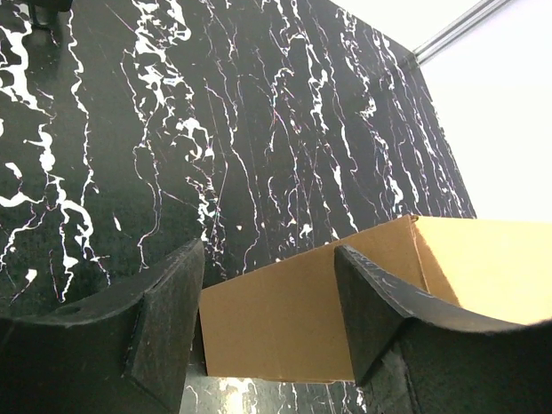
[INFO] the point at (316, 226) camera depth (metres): 0.369
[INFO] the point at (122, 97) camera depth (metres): 0.280
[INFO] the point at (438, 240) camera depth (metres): 0.136
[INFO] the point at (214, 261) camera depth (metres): 0.279
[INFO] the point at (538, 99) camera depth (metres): 0.644
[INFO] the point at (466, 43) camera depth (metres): 0.746
